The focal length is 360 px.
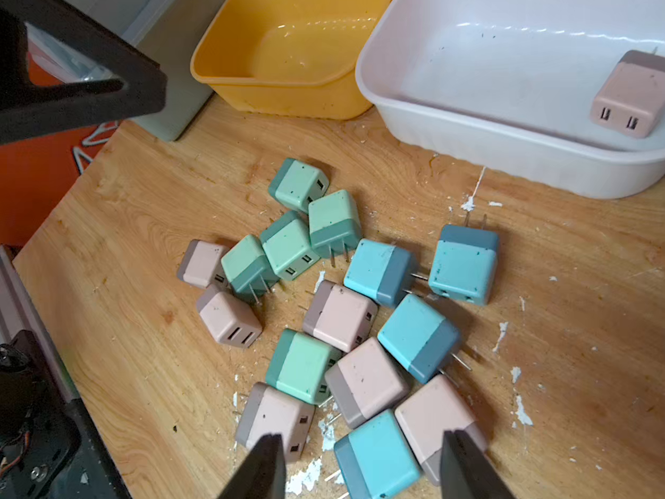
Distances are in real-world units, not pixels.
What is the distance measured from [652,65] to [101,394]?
0.55 m

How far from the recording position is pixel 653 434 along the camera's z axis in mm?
183

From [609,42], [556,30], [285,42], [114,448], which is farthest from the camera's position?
[285,42]

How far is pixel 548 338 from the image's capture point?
22.3 cm

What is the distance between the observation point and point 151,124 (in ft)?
1.56

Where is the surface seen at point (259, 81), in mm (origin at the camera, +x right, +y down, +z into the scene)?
(-71, -156, 363)

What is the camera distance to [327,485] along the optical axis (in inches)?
9.93

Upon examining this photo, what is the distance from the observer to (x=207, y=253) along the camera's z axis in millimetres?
360

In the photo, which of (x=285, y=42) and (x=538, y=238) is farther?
(x=285, y=42)

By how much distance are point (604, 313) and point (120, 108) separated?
0.918 ft

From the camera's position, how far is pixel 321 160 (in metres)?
0.38

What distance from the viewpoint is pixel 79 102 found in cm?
14.0

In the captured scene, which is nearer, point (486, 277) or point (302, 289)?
point (486, 277)

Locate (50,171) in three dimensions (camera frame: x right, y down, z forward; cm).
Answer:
(-45.6, -11.9, 62.3)

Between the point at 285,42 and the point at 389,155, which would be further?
the point at 285,42

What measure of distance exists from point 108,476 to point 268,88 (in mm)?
373

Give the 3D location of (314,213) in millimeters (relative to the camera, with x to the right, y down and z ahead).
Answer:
(-14, -30, 318)

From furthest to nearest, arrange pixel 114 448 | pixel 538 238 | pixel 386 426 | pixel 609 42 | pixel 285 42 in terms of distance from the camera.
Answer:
pixel 285 42
pixel 114 448
pixel 609 42
pixel 538 238
pixel 386 426

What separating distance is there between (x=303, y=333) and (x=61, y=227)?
466 mm

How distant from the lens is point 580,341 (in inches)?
8.44

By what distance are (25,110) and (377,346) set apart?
0.687ft

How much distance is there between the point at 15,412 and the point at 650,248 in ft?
1.89

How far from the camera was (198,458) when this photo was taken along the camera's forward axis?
307 mm
